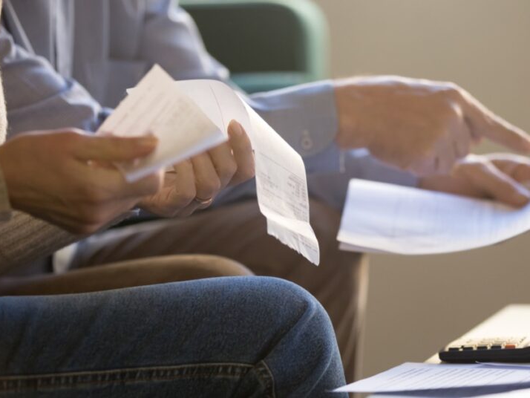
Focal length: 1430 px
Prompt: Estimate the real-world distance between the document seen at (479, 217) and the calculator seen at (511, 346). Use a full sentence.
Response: The distance from the document seen at (479, 217) to the calculator seen at (511, 346) is 0.28m.

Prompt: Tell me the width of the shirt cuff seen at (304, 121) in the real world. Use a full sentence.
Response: In reality, the shirt cuff seen at (304, 121) is 0.07m wide.

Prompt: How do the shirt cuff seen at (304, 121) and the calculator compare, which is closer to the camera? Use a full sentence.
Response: Looking at the shirt cuff seen at (304, 121) and the calculator, the camera sits closer to the calculator.

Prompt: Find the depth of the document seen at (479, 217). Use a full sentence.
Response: Seen from the camera, the document seen at (479, 217) lies at a depth of 1.41m.

